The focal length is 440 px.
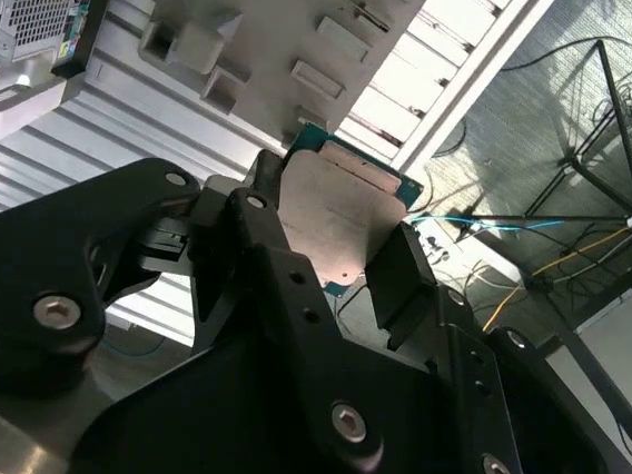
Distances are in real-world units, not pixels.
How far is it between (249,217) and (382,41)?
386 mm

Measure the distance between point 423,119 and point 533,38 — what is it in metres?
0.975

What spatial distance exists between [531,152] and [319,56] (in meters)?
1.174

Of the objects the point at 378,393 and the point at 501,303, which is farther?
the point at 501,303

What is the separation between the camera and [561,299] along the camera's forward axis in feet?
5.438

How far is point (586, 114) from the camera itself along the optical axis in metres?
1.328

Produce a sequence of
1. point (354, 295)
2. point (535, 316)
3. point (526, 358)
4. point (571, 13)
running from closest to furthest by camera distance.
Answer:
point (526, 358), point (571, 13), point (354, 295), point (535, 316)

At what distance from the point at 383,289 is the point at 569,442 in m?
0.065

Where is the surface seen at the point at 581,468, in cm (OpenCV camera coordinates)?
(5.2, 4.5, 8.8)

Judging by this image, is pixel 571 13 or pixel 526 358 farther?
pixel 571 13

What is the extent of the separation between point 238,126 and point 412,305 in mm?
397

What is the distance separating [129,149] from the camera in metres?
0.496

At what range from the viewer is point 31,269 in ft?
0.214

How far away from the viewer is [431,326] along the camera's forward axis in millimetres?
112

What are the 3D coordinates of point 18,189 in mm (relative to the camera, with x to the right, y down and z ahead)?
(-362, -58, 520)

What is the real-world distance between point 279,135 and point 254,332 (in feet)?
1.385

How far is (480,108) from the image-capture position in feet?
4.314

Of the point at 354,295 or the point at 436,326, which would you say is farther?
the point at 354,295

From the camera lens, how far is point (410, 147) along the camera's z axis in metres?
0.499

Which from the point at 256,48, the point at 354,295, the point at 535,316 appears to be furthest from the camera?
the point at 535,316

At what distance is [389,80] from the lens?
18.11 inches

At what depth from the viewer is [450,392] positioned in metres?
0.085

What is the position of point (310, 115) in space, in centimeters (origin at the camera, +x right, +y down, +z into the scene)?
(-0.5, -12.9, 46.3)
